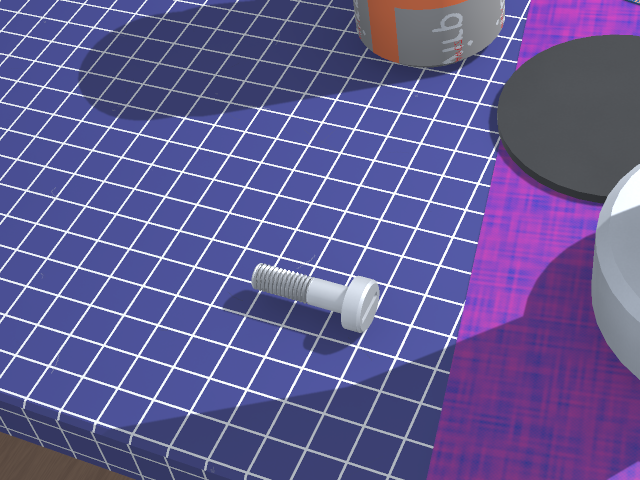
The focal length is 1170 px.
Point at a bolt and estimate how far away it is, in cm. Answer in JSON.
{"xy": [323, 294], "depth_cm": 40.3}
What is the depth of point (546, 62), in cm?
48.2
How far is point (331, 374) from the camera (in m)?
0.397
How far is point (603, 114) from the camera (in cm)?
45.8
